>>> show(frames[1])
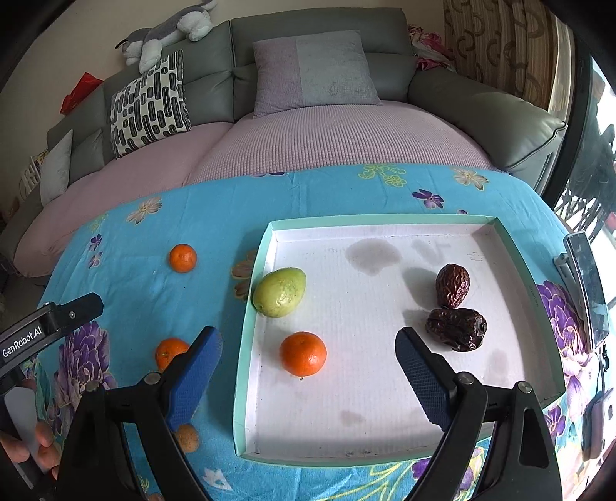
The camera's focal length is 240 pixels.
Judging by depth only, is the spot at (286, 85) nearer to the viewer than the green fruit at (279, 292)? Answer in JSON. {"result": false}
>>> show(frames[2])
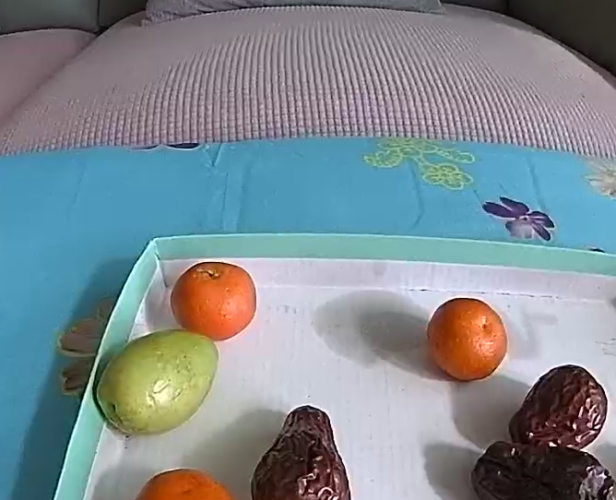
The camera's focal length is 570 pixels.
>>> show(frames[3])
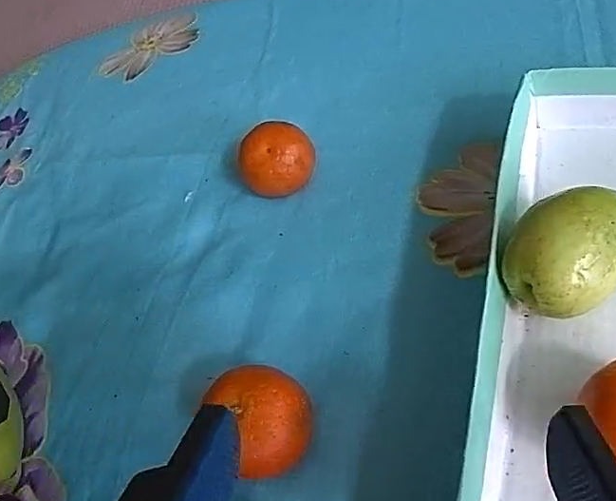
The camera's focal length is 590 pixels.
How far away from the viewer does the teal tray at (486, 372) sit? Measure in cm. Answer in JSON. {"result_cm": 15.7}
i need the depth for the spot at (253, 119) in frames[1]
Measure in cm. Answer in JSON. {"result_cm": 62.3}
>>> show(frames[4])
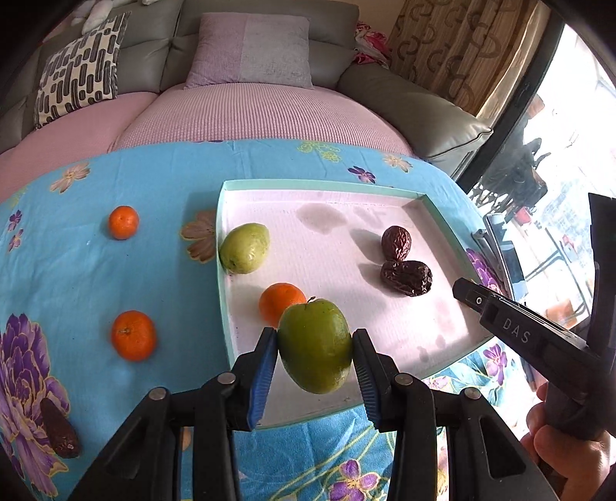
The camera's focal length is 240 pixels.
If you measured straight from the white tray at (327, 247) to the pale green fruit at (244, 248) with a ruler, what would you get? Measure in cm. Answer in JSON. {"result_cm": 9.6}
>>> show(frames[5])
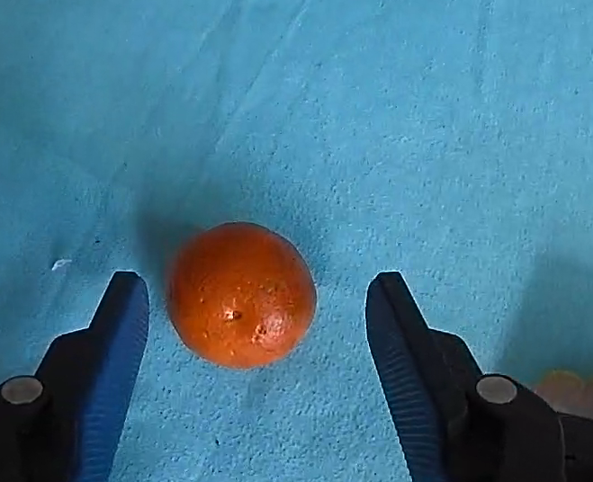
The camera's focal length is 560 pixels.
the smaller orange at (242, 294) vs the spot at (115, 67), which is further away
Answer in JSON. {"result": "spot at (115, 67)"}
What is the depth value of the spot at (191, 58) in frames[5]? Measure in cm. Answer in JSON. {"result_cm": 16.7}
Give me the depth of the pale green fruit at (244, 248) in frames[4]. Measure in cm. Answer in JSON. {"result_cm": 17.6}
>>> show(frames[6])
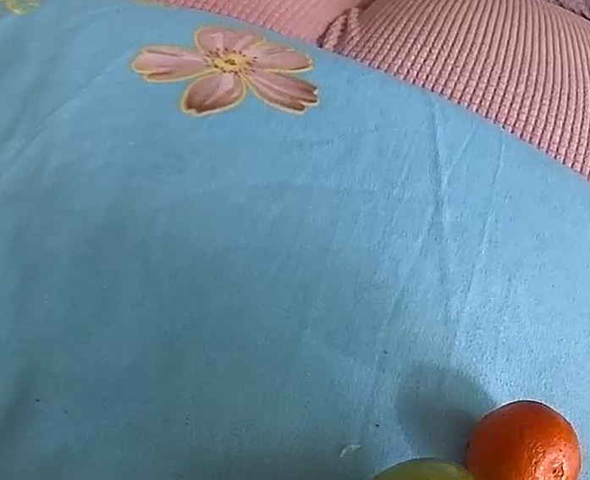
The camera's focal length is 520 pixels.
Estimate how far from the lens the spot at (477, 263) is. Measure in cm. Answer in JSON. {"result_cm": 19.3}
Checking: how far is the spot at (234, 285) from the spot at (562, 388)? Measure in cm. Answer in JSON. {"result_cm": 12.1}
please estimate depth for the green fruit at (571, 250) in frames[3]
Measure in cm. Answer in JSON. {"result_cm": 15.8}
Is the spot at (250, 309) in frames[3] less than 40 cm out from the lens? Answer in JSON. {"result": true}
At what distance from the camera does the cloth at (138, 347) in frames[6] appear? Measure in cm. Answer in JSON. {"result_cm": 14.2}
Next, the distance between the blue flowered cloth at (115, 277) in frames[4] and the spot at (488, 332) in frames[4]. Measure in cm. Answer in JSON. {"result_cm": 41.8}
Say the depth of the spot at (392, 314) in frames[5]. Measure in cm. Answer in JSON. {"result_cm": 10.5}
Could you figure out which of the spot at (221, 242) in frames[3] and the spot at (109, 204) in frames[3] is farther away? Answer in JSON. {"result": "spot at (109, 204) in frames[3]"}
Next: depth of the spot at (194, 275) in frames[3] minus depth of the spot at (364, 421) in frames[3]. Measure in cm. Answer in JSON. {"result_cm": 7.0}
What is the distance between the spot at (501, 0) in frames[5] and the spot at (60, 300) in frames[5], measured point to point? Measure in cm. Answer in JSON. {"result_cm": 17.9}
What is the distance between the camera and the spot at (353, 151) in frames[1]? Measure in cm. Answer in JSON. {"result_cm": 41.1}
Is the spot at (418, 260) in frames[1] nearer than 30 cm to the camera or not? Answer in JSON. {"result": true}
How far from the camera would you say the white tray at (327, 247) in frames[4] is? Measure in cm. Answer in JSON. {"result_cm": 24.4}
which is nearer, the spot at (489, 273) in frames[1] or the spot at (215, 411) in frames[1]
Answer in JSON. {"result": "spot at (215, 411) in frames[1]"}
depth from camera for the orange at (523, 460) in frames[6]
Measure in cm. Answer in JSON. {"result_cm": 12.0}
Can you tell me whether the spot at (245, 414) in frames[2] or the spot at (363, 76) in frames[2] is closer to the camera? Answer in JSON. {"result": "spot at (245, 414) in frames[2]"}
